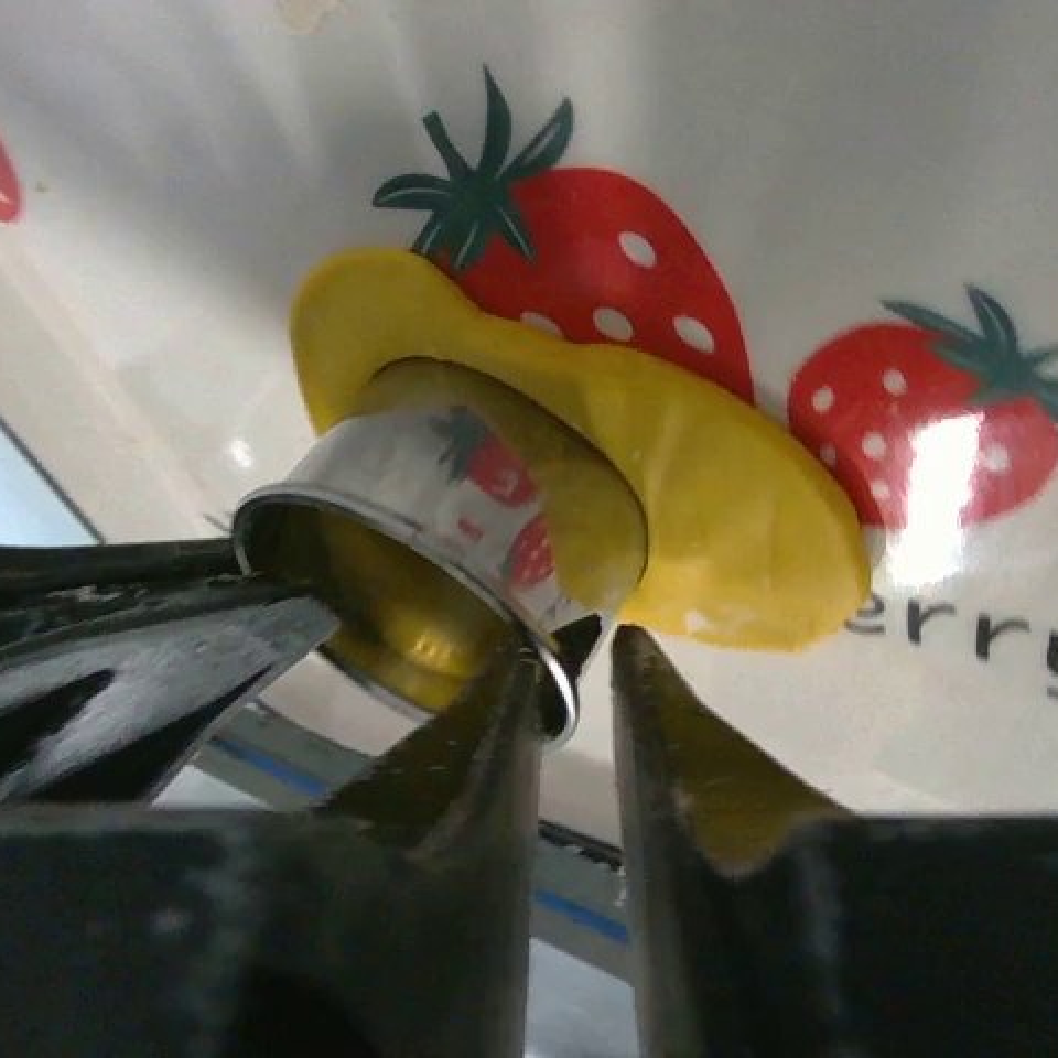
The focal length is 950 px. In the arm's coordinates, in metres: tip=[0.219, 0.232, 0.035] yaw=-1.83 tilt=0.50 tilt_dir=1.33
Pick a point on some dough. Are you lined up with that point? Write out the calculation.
Dough: at (724, 510)
Going straight down, the gripper lands at: (623, 572)
Offset right in the picture: about 0.015 m
Offset up in the picture: about 0.023 m
Picture right, in the arm's axes = (cos(yaw), sin(yaw)) = (cos(-1.83), sin(-1.83)) = (-0.256, -0.967)
Picture up, in the arm's axes = (-sin(yaw), cos(yaw)) = (0.967, -0.256)
Move = offset right * picture right + offset up * picture up = 0.015 * (-0.256, -0.967) + 0.023 * (0.967, -0.256) = (0.018, -0.020) m
Goal = tip + move = (0.219, 0.232) + (0.018, -0.020) = (0.237, 0.212) m
Length of the move = sqrt(0.018^2 + (-0.020)^2) = 0.027 m
Lined up (within 0.02 m)? 0.027 >= 0.02, so no
